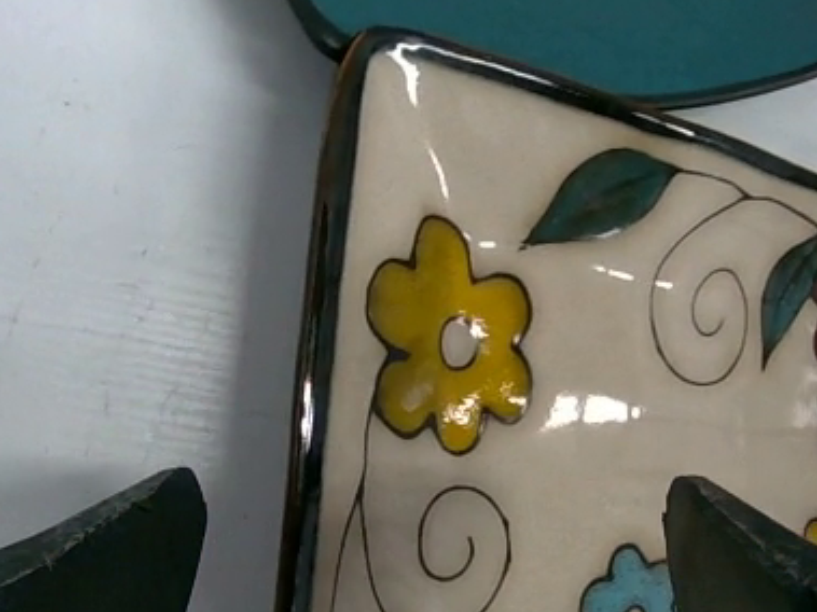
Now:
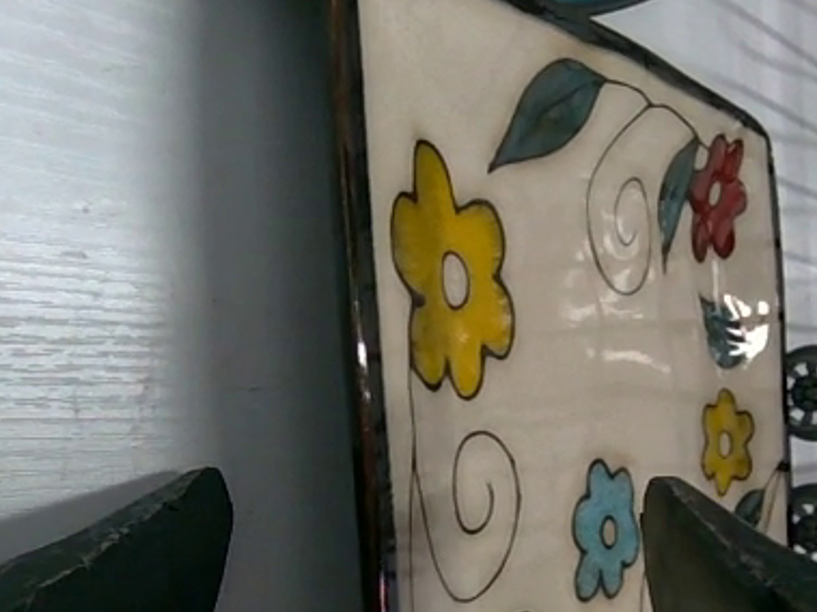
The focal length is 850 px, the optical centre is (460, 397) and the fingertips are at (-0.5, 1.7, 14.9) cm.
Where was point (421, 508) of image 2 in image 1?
[364, 540]
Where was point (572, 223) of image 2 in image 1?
[628, 306]
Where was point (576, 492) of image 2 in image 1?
[593, 571]
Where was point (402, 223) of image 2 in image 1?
[386, 285]
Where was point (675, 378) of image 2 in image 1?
[767, 481]
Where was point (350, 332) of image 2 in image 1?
[300, 370]
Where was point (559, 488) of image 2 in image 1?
[568, 561]
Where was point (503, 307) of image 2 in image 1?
[519, 375]
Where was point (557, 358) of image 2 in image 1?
[587, 434]
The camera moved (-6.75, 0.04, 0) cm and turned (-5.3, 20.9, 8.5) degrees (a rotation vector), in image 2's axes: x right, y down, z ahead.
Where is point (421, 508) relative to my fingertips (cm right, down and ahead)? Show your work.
Same point in image 1: (364, 540)
Lens distortion: small
Corrected for the turn = (364, 540) rotated by (5.3, -20.9, -8.5) degrees = (45, 510)
Shift in x = 45 − 421 = -376 px
Pixels from centre = 45 − 460 = -415 px
Depth = (focal length × move right − pixels from centre × move ahead) / shift = (850 × (-6.75) − (-415) × 0) / (-376) = (-5737.5 − 0) / (-376) = -5737.5 / (-376) = 15.3 cm
Right of the camera = (x − centre x) × depth / focal length = (421 − 460) × 15.3 / 850 = -0.7 cm
Down from the camera = (y − centre y) × depth / focal length = (508 − 397) × 15.3 / 850 = 2.0 cm
Offset = (right, down, depth) − fingertips = (-0.7, 2.0, 15.3) − (-0.5, 1.7, 14.9) = (-0.2, 0.3, 0.4) cm
Between the fingers? yes
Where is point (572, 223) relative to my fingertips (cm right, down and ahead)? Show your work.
Same point in image 1: (628, 306)
Lens distortion: small
Corrected for the turn = (628, 306) rotated by (5.3, -20.9, -8.5) degrees = (294, 224)
Shift in x = 294 − 572 = -278 px
Pixels from centre = 294 − 460 = -166 px
Depth = (focal length × move right − pixels from centre × move ahead) / shift = (850 × (-6.75) − (-166) × 0) / (-278) = (-5737.5 − 0) / (-278) = -5737.5 / (-278) = 20.6 cm
Right of the camera = (x − centre x) × depth / focal length = (572 − 460) × 20.6 / 850 = 2.7 cm
Down from the camera = (y − centre y) × depth / focal length = (223 − 397) × 20.6 / 850 = -4.2 cm
Offset = (right, down, depth) − fingertips = (2.7, -4.2, 20.6) − (-0.5, 1.7, 14.9) = (3.2, -5.9, 5.7) cm
Between the fingers? no
